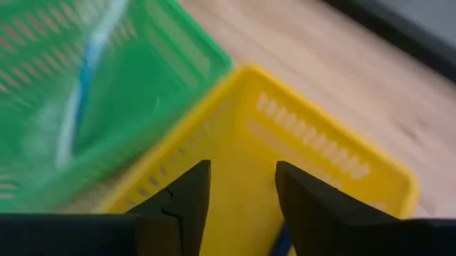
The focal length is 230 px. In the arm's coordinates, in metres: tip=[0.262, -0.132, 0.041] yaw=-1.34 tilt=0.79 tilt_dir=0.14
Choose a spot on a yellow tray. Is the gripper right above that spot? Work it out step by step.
Yellow tray: at (300, 143)
Spot straight below the gripper: (234, 187)
Error right in the image ≈ 0.040 m
Error up in the image ≈ 0.026 m
Image right, in the arm's axes = (cos(yaw), sin(yaw)) = (cos(-1.34), sin(-1.34)) = (0.229, -0.973)
Image up, in the arm's axes = (-sin(yaw), cos(yaw)) = (0.973, 0.229)
Move = error right * image right + error up * image up = 0.040 * (0.229, -0.973) + 0.026 * (0.973, 0.229) = (0.034, -0.033) m
Target = tip + move = (0.262, -0.132) + (0.034, -0.033) = (0.296, -0.165) m
Distance to move = sqrt(0.034^2 + (-0.033)^2) = 0.047 m
Lined up (within 0.02 m)? 0.047 >= 0.02, so no
